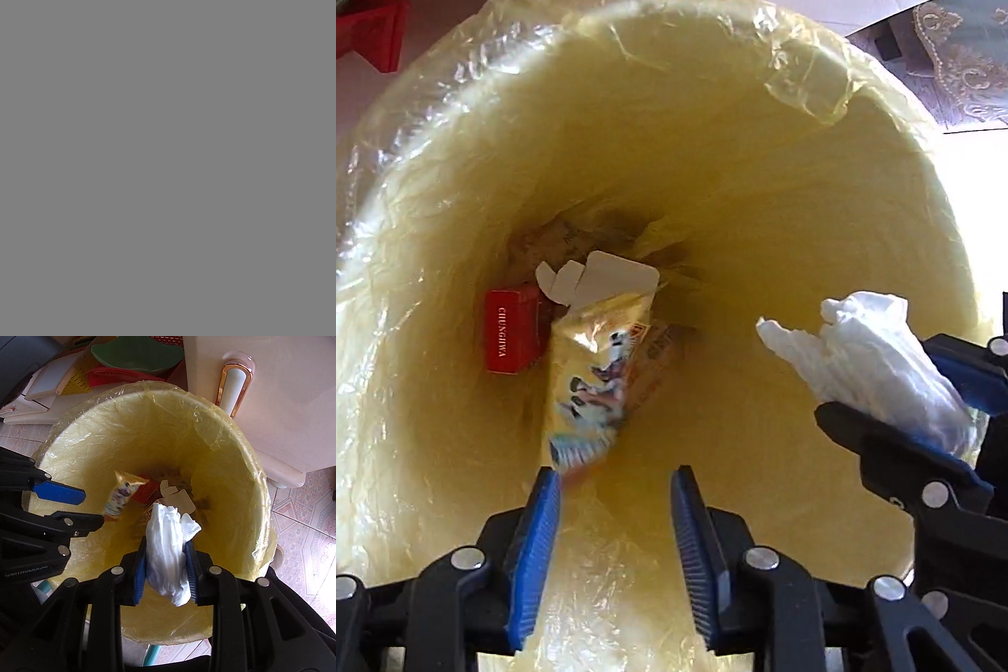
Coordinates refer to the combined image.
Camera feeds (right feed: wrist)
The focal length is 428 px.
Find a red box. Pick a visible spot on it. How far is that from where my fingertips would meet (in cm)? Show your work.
Where the fingertips would meet: pixel (612, 482), depth: about 13.1 cm
Red box: pixel (512, 333), depth: about 27.7 cm
Forward = object depth - fingertip depth = 27.7 - 13.1 = 14.6 cm
Right of the fingertips: about -6.7 cm
Down from the fingertips: about -5.9 cm
Straight-line distance = sqrt(forward^2 + right^2 + down^2) = sqrt(14.6^2 + (-6.7)^2 + (-5.9)^2) = 17.1 cm
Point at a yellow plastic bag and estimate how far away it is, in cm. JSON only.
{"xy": [756, 193], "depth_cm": 17.0}
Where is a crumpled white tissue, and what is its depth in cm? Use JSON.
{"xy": [868, 356], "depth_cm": 9.7}
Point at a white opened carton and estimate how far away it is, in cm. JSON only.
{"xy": [598, 280], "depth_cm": 31.3}
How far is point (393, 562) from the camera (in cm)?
10.9
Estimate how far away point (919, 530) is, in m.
0.077
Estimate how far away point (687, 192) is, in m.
0.193
